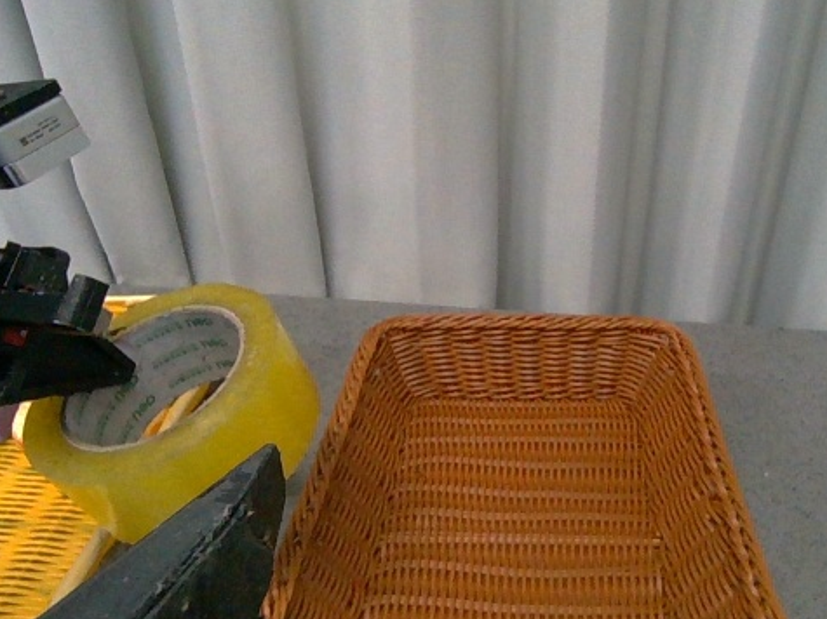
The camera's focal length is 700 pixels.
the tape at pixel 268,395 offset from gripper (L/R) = 12 cm left
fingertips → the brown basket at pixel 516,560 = 34 cm
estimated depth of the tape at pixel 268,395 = 32 cm
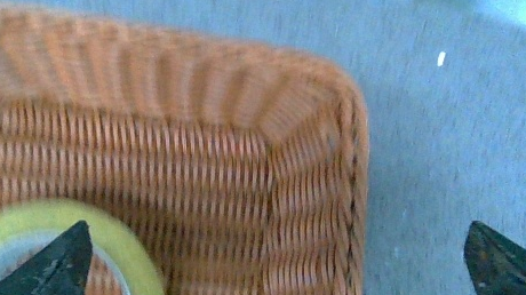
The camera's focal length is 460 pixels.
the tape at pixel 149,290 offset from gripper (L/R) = 5 cm left
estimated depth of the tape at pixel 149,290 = 21 cm
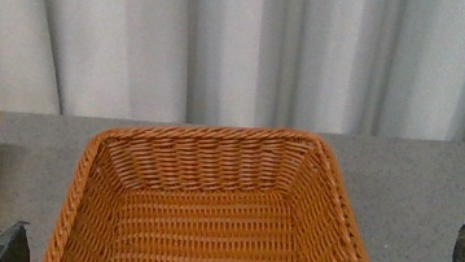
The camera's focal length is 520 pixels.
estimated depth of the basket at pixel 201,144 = 54 cm
